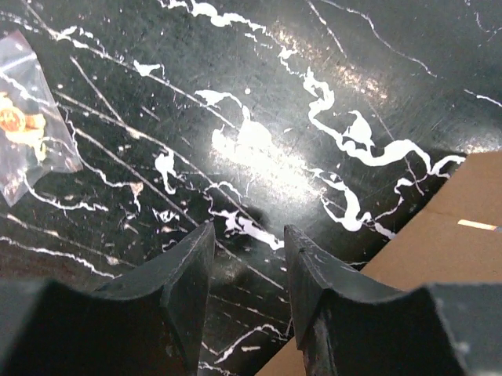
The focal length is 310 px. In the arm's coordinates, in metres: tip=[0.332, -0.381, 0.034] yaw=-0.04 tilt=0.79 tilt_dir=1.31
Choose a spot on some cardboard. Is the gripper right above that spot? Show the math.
Cardboard: pixel (436, 248)
Where the gripper would land: (241, 222)
Offset right in the image ≈ 0.094 m
Offset up in the image ≈ -0.010 m
Image right, in the arm's axes = (cos(yaw), sin(yaw)) = (cos(-0.04), sin(-0.04)) = (0.999, -0.040)
Image up, in the arm's axes = (-sin(yaw), cos(yaw)) = (0.040, 0.999)
Move = offset right × image right + offset up × image up = 0.094 × (0.999, -0.040) + (-0.010) × (0.040, 0.999) = (0.094, -0.014) m
Goal = tip + move = (0.332, -0.381) + (0.094, -0.014) = (0.426, -0.395) m
Distance to move = √(0.094² + (-0.014)²) = 0.095 m
Lined up (within 0.02 m)? 0.095 ≥ 0.02, so no
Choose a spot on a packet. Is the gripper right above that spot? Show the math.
Packet: pixel (37, 146)
Where the gripper would land: (241, 222)
Offset right in the image ≈ -0.097 m
Offset up in the image ≈ 0.039 m
Image right, in the arm's axes = (cos(yaw), sin(yaw)) = (cos(-0.04), sin(-0.04)) = (0.999, -0.040)
Image up, in the arm's axes = (-sin(yaw), cos(yaw)) = (0.040, 0.999)
Move = offset right × image right + offset up × image up = -0.097 × (0.999, -0.040) + 0.039 × (0.040, 0.999) = (-0.095, 0.043) m
Goal = tip + move = (0.332, -0.381) + (-0.095, 0.043) = (0.237, -0.338) m
Distance to move = √((-0.095)² + 0.043²) = 0.104 m
Lined up (within 0.02 m)? 0.104 ≥ 0.02, so no
